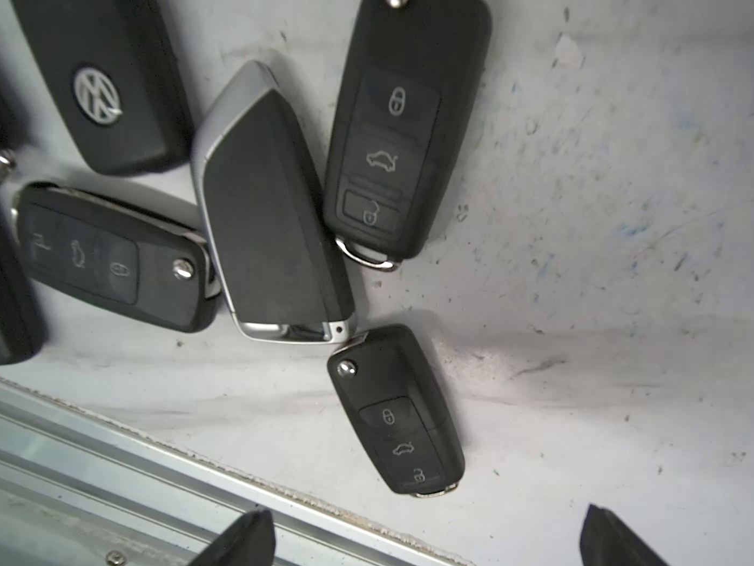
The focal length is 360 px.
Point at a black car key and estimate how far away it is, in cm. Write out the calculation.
Location: (419, 44)
Edges: (336, 111), (461, 142)
Apparent span = sqrt((461 - 336)^2 + (142 - 111)^2) = 129 px
Physical span: about 3.4 cm
Distance = focal length * physical span / apparent span = 360 * 3.4 / 129 = 9.5 cm
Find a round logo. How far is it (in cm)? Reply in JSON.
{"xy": [95, 93], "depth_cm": 9.8}
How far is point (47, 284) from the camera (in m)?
0.12
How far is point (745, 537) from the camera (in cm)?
15.1
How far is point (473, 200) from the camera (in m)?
0.11
